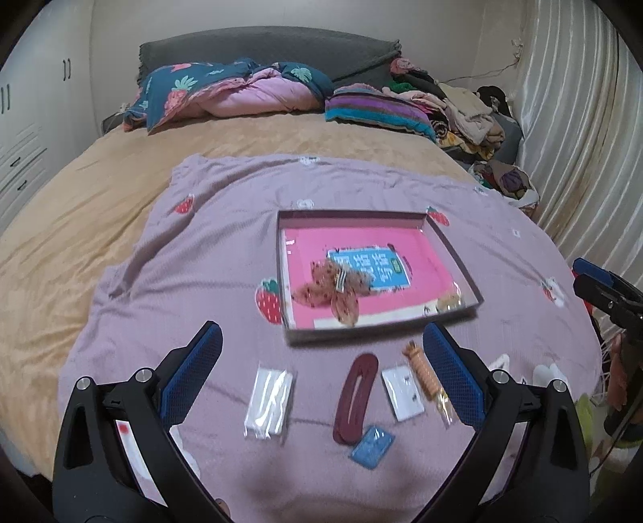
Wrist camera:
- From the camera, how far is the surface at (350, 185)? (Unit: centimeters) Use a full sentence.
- Measured from the camera, the surface at (350, 185) is 57.8cm away.
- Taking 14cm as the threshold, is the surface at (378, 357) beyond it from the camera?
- Yes.
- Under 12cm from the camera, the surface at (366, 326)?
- No.
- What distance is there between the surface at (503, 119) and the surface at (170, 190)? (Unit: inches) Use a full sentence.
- The distance from the surface at (503, 119) to the surface at (170, 190) is 89.6in.
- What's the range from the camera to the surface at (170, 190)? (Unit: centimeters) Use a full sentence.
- The depth of the surface at (170, 190) is 49.1cm.
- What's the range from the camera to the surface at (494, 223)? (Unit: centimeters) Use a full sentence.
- Along the camera's viewing axis, the surface at (494, 223) is 56.7cm out.
